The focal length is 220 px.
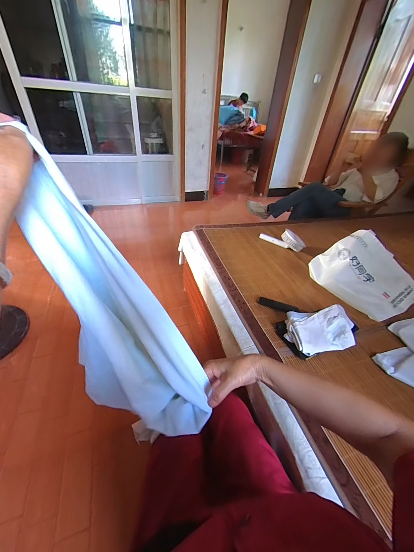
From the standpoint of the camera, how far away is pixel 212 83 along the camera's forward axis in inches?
87.64

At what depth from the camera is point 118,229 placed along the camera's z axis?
96.02 inches

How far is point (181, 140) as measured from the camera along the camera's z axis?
2534 mm

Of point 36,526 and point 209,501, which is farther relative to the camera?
point 36,526

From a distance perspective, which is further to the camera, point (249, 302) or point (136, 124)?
point (136, 124)

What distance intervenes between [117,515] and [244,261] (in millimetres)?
1041

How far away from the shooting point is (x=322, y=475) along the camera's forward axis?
0.470m

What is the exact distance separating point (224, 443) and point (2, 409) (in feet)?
3.134

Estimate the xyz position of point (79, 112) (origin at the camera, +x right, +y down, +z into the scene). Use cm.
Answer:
(-123.9, -158.7, 217.2)

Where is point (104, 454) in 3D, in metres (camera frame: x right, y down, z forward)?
(-0.383, 0.671, 0.839)

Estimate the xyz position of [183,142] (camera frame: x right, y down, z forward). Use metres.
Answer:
(-0.263, -1.516, 2.540)

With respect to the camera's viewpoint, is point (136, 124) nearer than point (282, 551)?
No

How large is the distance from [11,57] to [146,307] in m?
2.730

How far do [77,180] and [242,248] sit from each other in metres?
2.060

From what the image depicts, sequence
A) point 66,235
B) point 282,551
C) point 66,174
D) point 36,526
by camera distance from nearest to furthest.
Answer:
point 282,551
point 66,235
point 36,526
point 66,174

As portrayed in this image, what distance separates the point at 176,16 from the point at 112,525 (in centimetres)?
323.0

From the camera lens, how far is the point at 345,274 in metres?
0.840

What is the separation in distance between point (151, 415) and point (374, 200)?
7.037 ft

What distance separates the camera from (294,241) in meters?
1.143

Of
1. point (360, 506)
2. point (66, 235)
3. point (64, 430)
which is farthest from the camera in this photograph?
point (64, 430)

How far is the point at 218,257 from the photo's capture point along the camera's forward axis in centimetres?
108.7

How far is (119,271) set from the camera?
1.007 feet

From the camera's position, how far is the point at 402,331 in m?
0.766
